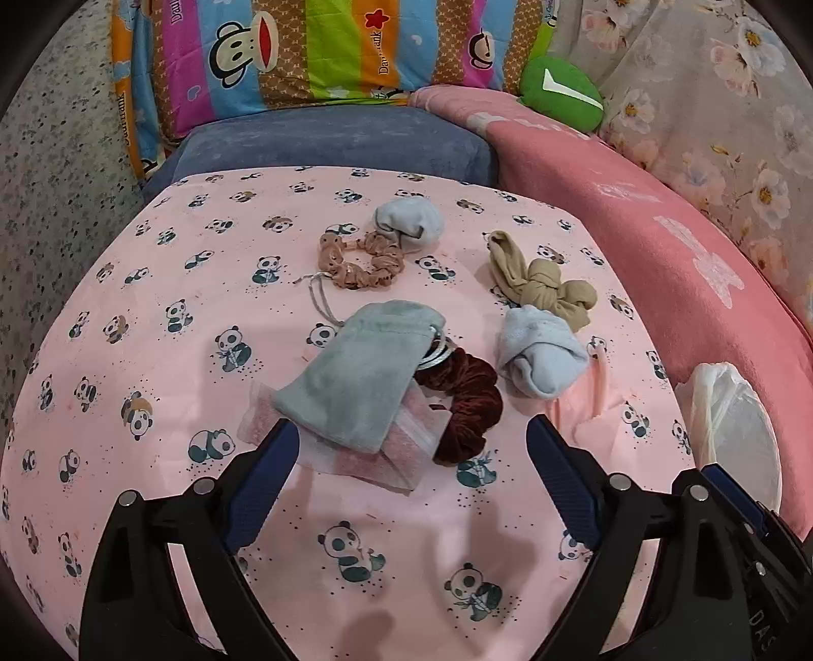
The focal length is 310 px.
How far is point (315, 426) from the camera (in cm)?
15.9
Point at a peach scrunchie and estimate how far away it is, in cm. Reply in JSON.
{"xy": [387, 258], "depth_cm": 24.7}
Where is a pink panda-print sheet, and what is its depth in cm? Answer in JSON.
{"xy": [190, 310], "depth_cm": 20.6}
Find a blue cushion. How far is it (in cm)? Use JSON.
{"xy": [402, 139], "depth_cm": 56.5}
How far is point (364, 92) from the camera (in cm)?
71.7
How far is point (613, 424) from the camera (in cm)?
19.3
